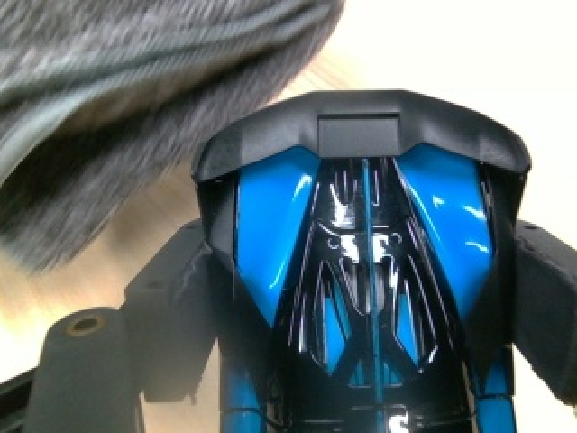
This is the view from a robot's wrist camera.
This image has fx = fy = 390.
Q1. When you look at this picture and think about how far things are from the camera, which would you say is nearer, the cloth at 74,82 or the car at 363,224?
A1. The car

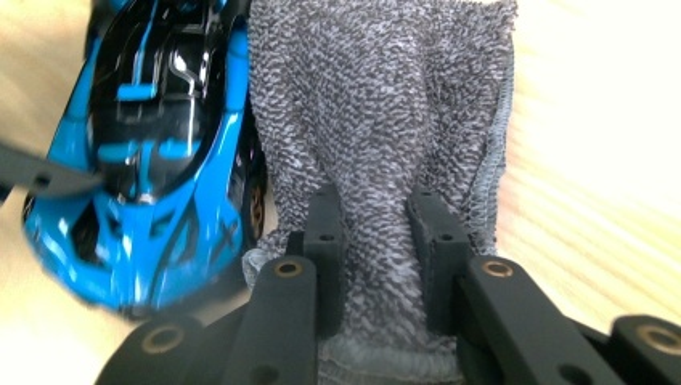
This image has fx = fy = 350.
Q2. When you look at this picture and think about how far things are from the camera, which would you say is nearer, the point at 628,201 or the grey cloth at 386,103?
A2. The grey cloth at 386,103

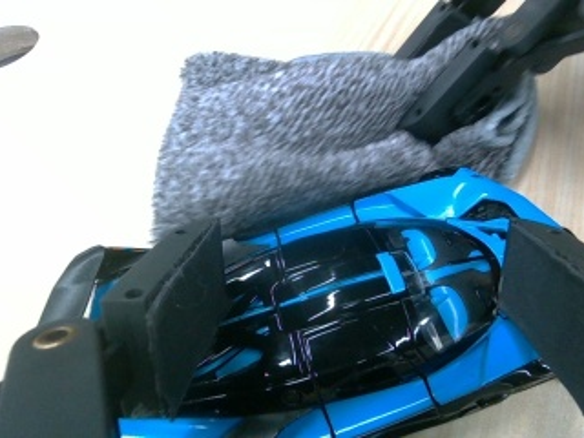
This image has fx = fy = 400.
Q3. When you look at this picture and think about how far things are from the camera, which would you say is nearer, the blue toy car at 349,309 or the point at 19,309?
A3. The blue toy car at 349,309

